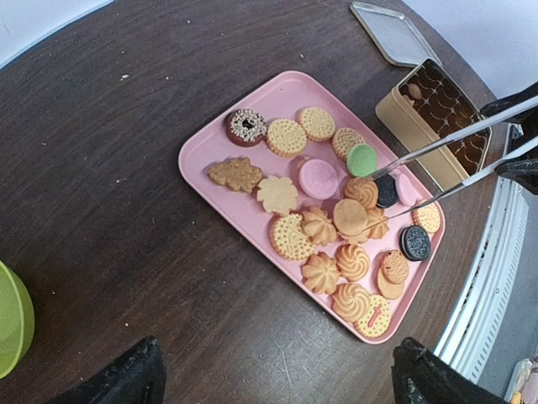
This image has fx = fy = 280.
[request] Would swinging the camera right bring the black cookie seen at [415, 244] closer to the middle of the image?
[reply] yes
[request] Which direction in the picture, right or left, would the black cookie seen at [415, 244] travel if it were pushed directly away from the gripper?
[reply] right
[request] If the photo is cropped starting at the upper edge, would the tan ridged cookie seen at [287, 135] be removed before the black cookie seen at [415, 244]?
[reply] yes
